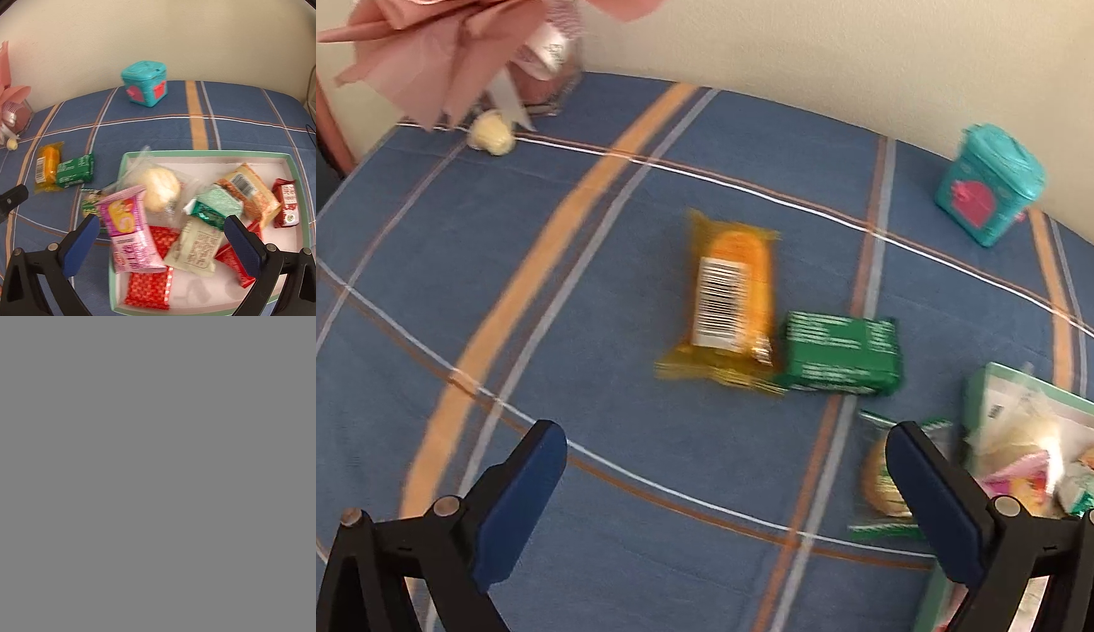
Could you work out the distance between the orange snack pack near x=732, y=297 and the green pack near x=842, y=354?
I'd say 2.8 in.

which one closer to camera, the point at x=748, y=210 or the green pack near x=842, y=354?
The green pack near x=842, y=354 sits closer.

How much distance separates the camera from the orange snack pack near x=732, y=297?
Looks like 8.4 in.

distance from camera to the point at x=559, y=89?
It's 14.4 in away.

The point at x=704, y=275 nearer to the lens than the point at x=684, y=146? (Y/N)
Y

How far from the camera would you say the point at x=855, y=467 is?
8.1 in or so.

